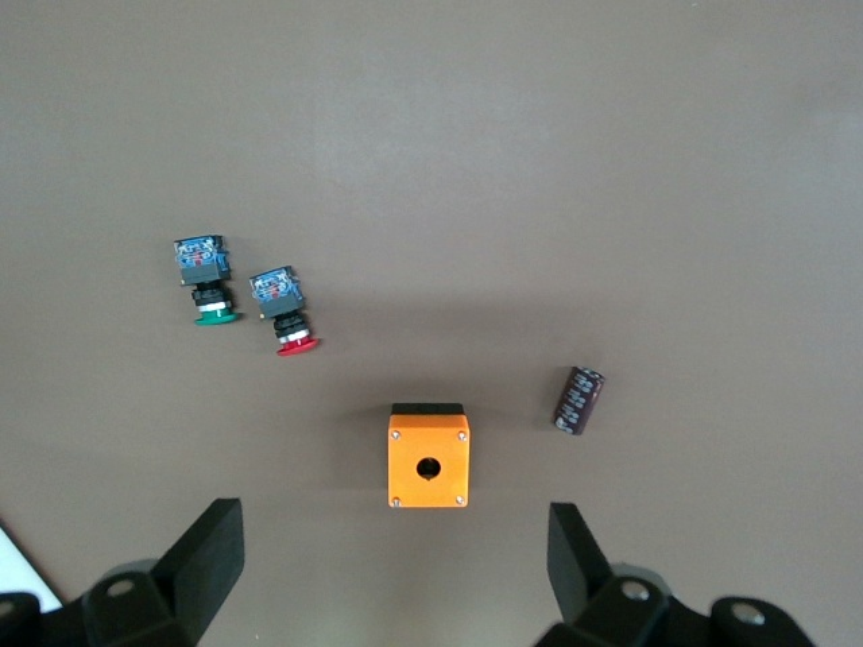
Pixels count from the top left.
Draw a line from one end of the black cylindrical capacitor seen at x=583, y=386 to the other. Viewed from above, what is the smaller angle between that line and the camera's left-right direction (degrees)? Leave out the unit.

70

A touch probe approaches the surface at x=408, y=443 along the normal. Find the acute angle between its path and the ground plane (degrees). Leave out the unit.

87

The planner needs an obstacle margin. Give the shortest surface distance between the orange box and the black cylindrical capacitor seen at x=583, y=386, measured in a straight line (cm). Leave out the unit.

9.3

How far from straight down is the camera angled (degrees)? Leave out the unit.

13

